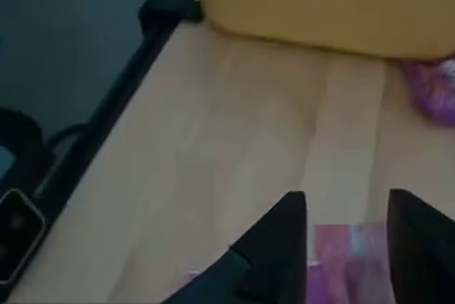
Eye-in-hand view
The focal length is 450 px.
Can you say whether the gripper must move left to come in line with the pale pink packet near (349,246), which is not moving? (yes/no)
No.
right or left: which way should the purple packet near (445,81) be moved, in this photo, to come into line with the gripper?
left
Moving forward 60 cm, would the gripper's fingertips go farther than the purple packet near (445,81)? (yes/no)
Yes.
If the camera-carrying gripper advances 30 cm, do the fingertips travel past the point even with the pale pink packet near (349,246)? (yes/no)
Yes.
